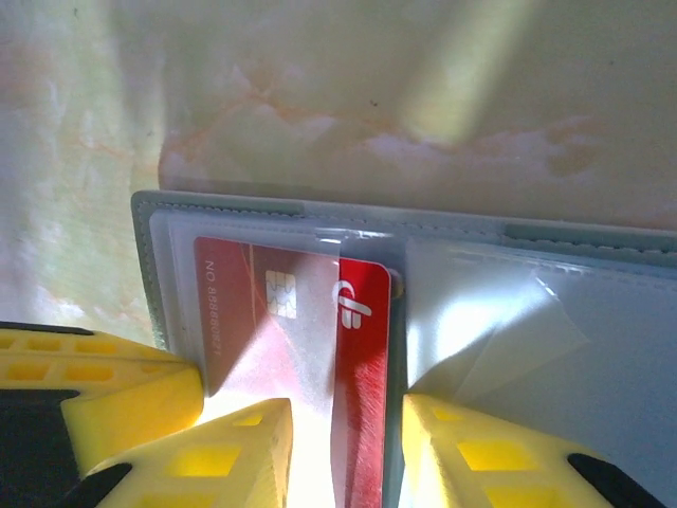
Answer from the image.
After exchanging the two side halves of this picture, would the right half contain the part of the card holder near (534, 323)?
No.
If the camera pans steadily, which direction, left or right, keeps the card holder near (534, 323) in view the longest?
Right.
